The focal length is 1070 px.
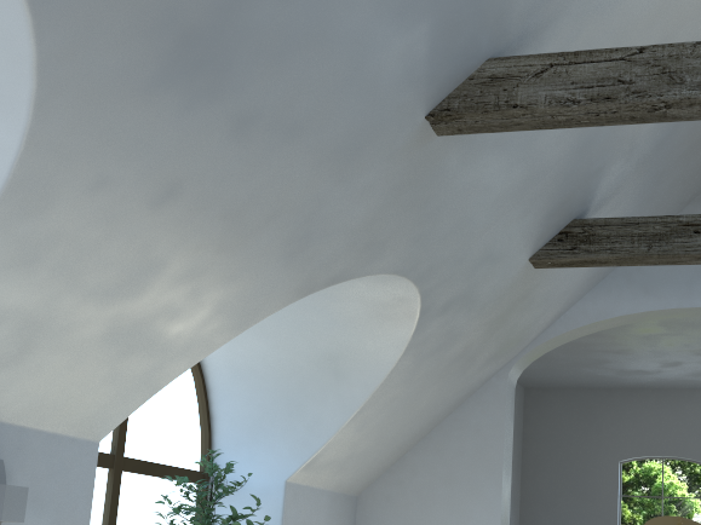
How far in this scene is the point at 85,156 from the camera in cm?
329

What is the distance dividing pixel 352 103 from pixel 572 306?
365 cm

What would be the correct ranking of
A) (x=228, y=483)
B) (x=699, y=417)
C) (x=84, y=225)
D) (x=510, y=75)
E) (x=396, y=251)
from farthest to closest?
(x=699, y=417)
(x=228, y=483)
(x=396, y=251)
(x=510, y=75)
(x=84, y=225)

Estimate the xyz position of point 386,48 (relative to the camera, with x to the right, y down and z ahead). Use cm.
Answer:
(13, -74, 379)

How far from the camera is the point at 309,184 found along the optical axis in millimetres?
4116

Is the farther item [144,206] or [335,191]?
[335,191]

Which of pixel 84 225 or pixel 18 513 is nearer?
pixel 84 225

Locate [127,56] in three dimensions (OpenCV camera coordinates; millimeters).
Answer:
(-611, -567, 3101)

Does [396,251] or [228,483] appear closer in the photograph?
[396,251]

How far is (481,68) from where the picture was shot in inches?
166

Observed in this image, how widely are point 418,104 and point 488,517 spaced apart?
144 inches

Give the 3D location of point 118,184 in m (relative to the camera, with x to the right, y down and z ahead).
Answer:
(-0.72, -0.24, 3.47)

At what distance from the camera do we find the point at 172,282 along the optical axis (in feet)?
13.3

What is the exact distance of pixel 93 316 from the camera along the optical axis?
391cm

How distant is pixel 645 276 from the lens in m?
7.01

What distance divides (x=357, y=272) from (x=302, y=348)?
1.34 meters

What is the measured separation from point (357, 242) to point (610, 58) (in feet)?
4.37

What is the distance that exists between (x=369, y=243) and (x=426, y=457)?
2.87m

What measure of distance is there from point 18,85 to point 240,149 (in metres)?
0.88

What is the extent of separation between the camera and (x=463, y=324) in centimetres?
615

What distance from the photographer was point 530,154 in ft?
16.6

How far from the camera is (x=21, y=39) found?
2.88m

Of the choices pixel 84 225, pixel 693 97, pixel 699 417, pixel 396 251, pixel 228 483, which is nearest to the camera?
pixel 84 225
